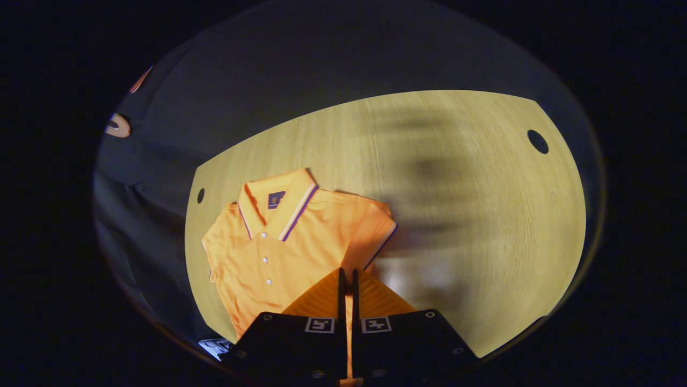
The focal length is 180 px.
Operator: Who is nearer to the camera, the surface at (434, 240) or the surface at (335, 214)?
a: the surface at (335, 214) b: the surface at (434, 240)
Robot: b
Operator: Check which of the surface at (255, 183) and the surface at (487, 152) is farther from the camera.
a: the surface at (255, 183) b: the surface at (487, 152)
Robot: a
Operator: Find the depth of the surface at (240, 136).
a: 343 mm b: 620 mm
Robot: a
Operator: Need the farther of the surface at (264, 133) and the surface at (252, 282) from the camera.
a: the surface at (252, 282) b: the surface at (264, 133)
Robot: b
